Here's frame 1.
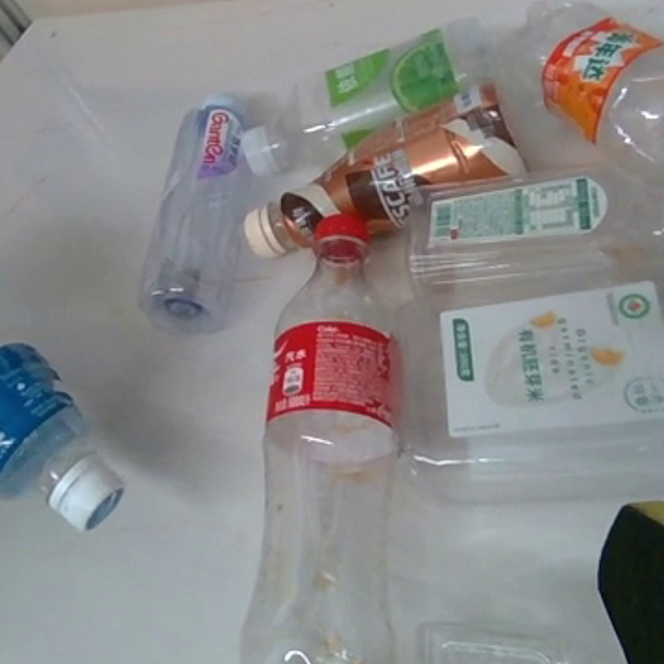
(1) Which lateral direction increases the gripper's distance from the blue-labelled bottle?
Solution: right
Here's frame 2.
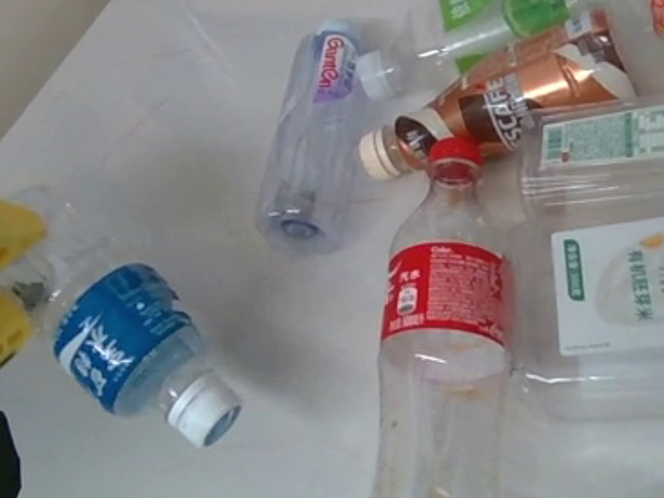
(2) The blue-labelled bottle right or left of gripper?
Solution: left
